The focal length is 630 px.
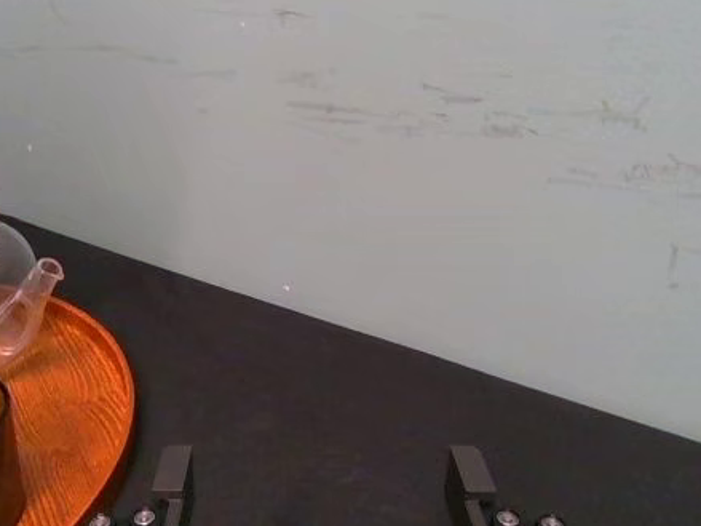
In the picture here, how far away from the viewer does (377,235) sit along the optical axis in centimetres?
46.5

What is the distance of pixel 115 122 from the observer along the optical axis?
533 millimetres

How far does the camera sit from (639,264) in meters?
0.40

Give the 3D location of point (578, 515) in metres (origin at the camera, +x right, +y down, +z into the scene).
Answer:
(0.119, 0.132, 0.334)

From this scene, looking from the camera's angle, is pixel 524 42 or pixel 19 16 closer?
pixel 524 42

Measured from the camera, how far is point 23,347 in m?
0.36

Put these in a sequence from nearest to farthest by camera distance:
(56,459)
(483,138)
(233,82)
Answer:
(56,459) → (483,138) → (233,82)

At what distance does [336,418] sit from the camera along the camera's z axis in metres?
0.39

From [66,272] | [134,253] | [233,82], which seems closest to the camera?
[233,82]

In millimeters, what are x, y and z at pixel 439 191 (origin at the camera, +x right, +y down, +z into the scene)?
(60, -49, 434)

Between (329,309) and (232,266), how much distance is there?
95 millimetres

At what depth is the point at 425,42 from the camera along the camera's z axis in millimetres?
404

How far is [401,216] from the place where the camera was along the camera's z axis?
1.485 feet

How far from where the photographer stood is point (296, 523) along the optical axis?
30.8 cm

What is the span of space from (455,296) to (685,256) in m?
0.14

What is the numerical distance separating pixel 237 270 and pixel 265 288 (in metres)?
0.03

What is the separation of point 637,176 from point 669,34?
0.08m

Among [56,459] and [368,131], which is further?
[368,131]

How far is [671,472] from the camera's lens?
0.37m

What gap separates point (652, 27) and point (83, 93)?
439 mm

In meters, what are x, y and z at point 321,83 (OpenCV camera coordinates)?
(-0.021, -0.125, 0.444)

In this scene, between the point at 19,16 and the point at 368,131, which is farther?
the point at 19,16

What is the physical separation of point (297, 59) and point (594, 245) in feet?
0.77
